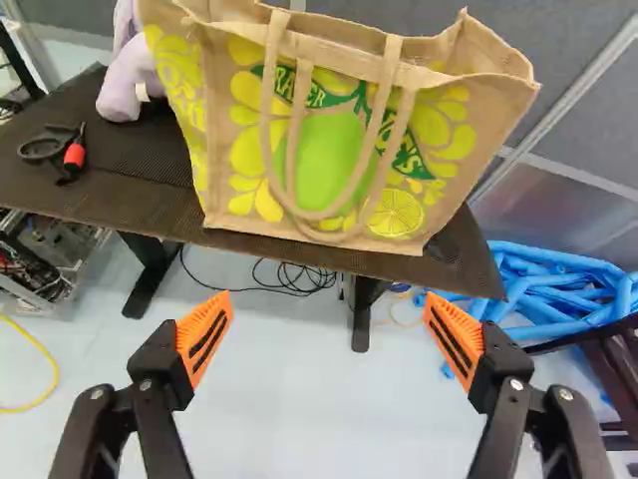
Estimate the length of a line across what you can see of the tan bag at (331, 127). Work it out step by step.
Real size ≈ 44.6 cm
Edges: (178, 120), (507, 135)
Apparent size = √((507 − 178)² + (135 − 120)²) = 329 px
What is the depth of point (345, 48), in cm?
28.8
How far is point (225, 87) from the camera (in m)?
0.313
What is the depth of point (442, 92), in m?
0.285
